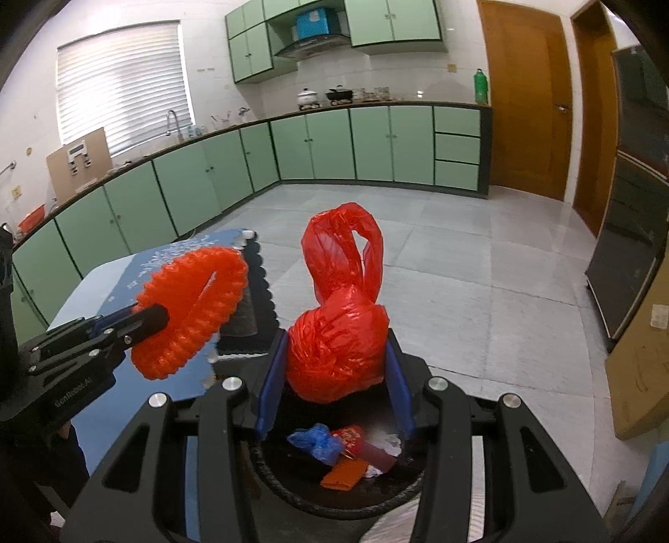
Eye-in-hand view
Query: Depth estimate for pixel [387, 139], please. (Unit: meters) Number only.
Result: 1.91
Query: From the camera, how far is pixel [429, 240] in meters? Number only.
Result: 1.36
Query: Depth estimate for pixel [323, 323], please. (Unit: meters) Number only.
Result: 0.11
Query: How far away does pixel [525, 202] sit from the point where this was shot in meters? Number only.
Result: 1.70
